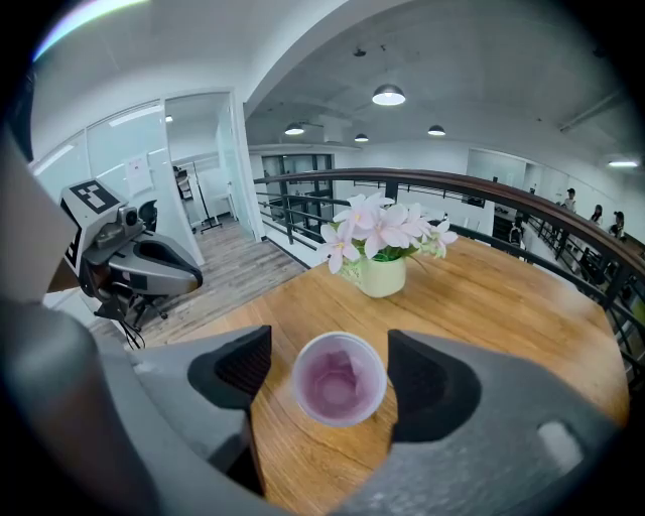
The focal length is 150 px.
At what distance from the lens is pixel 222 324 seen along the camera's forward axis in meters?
0.244

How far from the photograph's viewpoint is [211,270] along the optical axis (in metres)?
1.784

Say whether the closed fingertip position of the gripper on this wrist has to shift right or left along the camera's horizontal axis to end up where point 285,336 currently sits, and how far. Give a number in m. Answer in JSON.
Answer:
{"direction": "left", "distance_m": 0.058}

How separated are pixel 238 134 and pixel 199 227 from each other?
10.549 ft

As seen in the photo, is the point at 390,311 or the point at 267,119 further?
the point at 267,119

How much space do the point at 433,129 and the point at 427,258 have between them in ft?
18.152

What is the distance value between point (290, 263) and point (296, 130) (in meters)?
3.920

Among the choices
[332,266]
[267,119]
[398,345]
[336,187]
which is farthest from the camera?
[336,187]

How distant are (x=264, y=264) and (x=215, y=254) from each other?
108.3 cm

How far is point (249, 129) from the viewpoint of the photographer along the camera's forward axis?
341.1 centimetres

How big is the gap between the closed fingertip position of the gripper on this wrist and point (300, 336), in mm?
146

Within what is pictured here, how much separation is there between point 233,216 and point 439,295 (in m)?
4.759

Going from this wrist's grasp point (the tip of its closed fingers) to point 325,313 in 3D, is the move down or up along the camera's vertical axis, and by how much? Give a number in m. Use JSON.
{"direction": "down", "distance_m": 0.053}

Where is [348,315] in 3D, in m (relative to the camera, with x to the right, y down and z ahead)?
(0.040, 0.107, 0.254)

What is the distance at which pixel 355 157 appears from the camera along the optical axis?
5.879 metres

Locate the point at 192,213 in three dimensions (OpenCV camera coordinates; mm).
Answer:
(-3726, -1167, 3421)

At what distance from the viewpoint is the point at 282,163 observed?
16.734 feet

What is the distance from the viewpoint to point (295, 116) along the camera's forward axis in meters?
3.684

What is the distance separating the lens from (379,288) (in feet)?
0.888

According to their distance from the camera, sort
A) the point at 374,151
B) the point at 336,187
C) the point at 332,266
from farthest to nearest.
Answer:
the point at 336,187
the point at 374,151
the point at 332,266

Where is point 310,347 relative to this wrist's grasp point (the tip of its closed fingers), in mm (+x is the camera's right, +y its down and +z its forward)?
(-6, 31, 18)

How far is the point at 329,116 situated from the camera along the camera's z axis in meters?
3.850

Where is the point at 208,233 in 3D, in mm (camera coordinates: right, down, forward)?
(-2817, -512, 3120)

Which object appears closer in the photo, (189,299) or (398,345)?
(398,345)

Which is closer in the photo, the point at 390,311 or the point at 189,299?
the point at 390,311

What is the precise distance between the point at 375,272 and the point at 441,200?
19.422 ft

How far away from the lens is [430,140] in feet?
12.424
